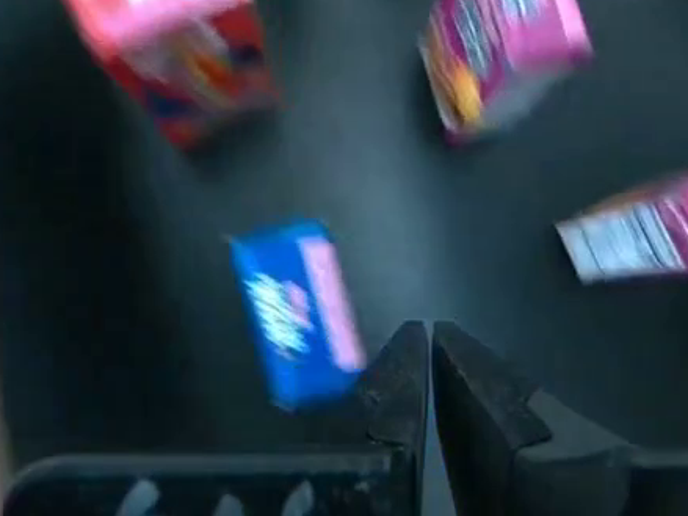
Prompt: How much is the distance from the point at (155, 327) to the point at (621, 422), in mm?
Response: I get 320 millimeters.

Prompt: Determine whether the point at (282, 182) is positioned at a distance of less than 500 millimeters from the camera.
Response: yep

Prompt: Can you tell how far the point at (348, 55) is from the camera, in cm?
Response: It's about 34.5 centimeters away.

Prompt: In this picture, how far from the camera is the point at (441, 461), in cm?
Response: Close to 33.1 centimeters.

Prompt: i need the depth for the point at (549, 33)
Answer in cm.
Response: It's about 22.6 centimeters away.

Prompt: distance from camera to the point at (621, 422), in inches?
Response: Close to 13.4 inches.

